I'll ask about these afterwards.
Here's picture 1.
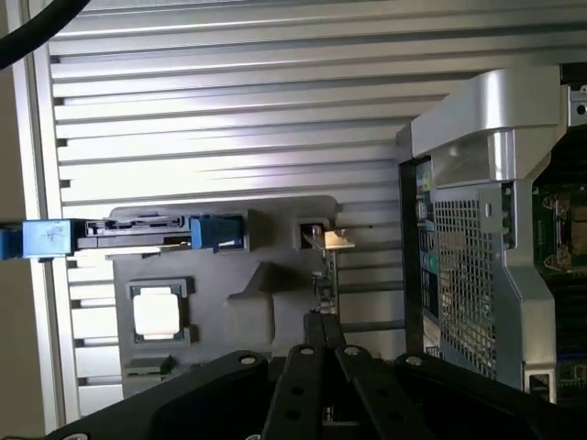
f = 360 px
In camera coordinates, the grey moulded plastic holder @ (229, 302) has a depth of 20.8 centimeters.
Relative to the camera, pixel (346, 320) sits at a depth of 35.5 centimeters.
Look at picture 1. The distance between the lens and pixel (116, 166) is 35.1 centimeters.
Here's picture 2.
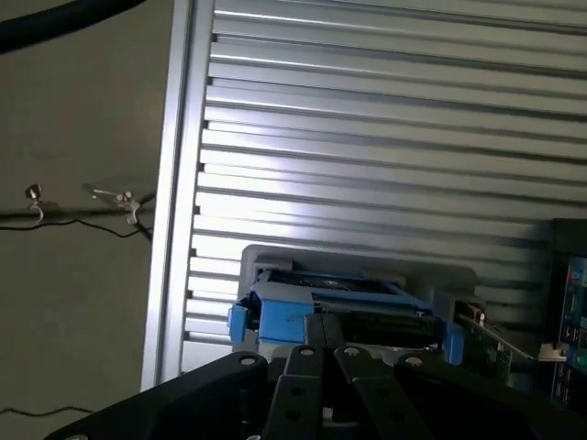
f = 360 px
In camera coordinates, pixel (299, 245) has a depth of 33.9 centimeters.
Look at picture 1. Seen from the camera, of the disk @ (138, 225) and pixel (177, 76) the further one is pixel (177, 76).
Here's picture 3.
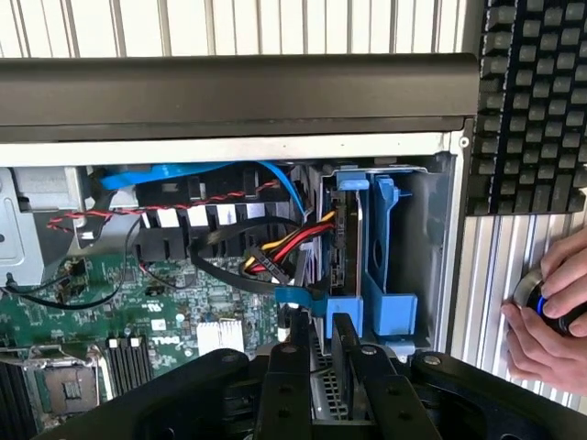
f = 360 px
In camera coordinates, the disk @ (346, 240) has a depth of 20.5 centimeters.
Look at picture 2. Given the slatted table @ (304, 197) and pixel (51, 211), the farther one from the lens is pixel (51, 211).
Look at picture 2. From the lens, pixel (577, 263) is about 30.8 centimeters away.
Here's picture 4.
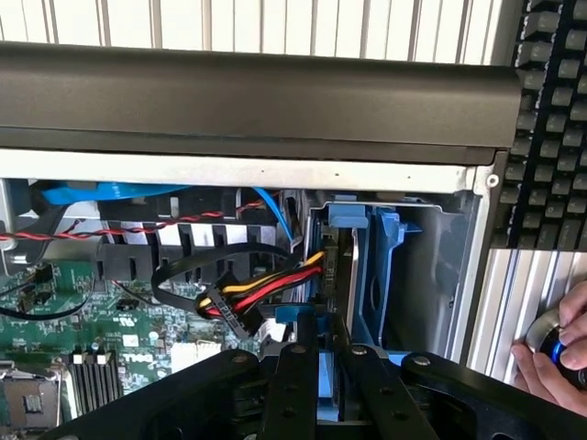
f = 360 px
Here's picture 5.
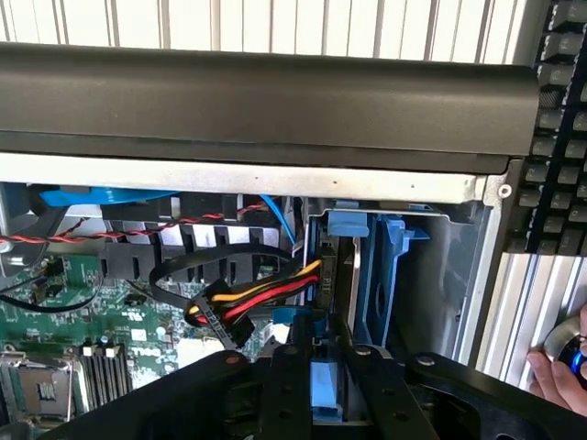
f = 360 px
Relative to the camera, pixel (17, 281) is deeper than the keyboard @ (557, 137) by 6.0 centimeters.
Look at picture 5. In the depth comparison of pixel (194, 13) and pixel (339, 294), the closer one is pixel (339, 294).
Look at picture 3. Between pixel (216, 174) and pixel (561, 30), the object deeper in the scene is pixel (561, 30).
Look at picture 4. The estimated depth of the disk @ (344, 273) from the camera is 17.1 centimeters.
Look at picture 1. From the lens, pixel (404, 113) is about 34.5 centimeters away.
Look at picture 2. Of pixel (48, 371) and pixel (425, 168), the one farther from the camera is pixel (48, 371).
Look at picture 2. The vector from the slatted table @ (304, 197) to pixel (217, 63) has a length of 14.9 centimeters.
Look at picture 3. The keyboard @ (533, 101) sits 31.8 centimeters from the camera.
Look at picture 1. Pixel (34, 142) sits 35.4 centimeters from the camera.
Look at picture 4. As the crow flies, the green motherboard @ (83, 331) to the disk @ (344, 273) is 27.4 centimeters.
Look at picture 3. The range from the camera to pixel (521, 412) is 7.8 centimeters.
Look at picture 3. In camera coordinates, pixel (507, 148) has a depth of 32.2 centimeters.
